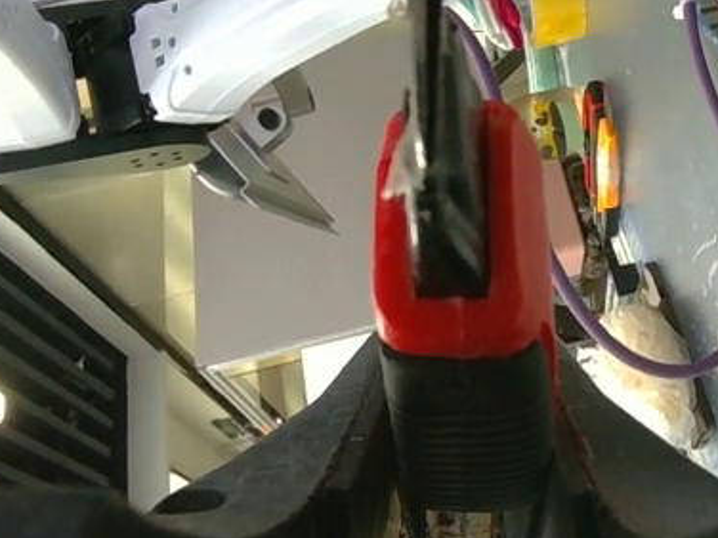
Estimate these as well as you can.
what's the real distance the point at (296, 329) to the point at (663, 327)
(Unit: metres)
1.74 m
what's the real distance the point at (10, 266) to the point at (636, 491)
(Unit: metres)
3.91 m
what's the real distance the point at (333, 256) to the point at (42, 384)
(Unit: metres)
2.02 m
